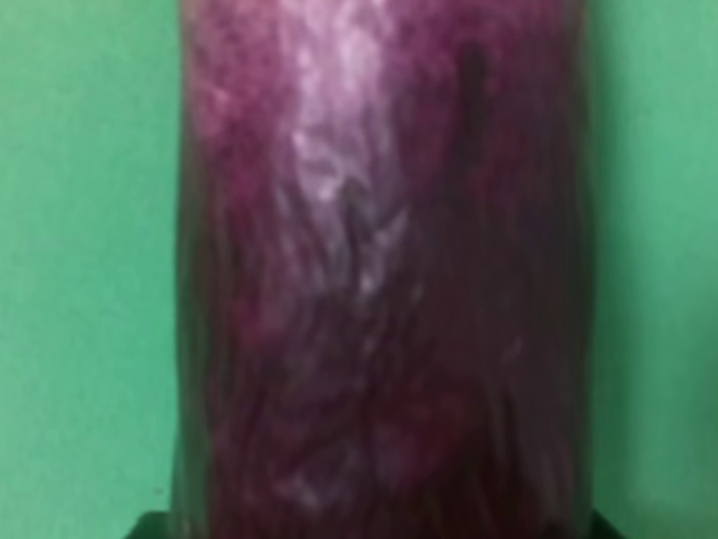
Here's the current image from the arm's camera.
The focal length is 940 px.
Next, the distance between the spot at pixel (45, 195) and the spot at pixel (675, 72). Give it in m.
Approximately 0.08 meters.

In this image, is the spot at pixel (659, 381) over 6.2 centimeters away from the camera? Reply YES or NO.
YES

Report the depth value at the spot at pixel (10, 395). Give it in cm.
Estimated at 13 centimeters.

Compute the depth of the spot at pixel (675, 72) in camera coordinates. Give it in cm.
Roughly 13 centimeters.

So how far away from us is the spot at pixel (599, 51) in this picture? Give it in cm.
The camera is 12 centimeters from the spot at pixel (599, 51).

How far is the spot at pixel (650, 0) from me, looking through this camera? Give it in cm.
Maybe 12 centimeters.

